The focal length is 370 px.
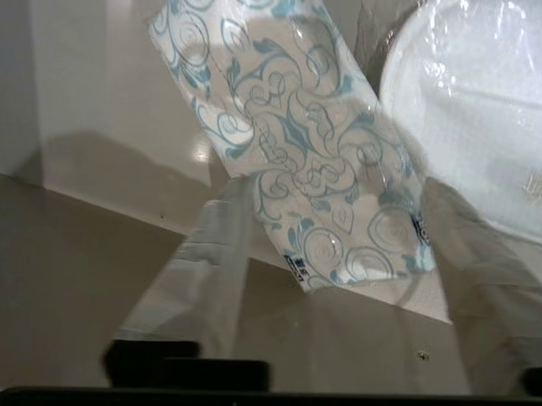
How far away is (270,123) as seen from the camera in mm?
215

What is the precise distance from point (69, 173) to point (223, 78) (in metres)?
0.18

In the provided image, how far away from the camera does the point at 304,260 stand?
0.797 ft

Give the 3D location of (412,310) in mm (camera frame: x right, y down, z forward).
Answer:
(97, 74, 241)

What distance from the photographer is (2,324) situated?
0.20 m

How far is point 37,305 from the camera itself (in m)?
0.21

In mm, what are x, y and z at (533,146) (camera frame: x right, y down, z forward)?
(125, -27, 163)

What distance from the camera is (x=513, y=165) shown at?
0.17m

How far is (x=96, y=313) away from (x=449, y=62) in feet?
0.73

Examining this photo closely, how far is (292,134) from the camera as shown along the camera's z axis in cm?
21.2

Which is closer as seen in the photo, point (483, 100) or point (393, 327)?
point (483, 100)

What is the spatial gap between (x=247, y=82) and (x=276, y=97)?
18 millimetres

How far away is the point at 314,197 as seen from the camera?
0.731 ft

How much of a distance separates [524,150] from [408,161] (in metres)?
0.05

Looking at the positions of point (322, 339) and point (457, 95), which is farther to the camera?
point (322, 339)

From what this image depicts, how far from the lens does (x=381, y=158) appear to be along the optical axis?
193 mm

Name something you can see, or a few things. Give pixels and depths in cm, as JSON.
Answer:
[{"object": "white tissue pack", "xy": [305, 158], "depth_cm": 21.5}]
